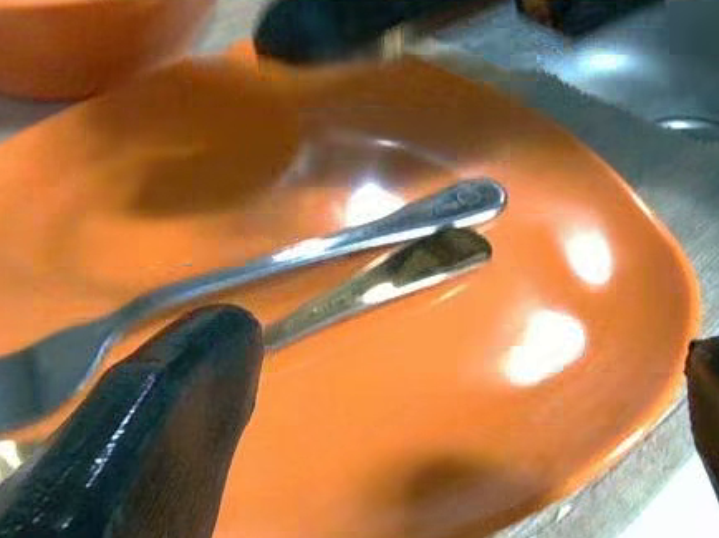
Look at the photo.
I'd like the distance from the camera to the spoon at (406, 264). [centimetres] 18.5 cm
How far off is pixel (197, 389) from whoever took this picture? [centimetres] 8.0 cm
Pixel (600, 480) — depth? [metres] 0.134 m
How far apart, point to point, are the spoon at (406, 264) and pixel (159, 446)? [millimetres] 121 mm
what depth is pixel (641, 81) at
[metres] 0.655 m
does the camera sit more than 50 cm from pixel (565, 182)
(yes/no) no
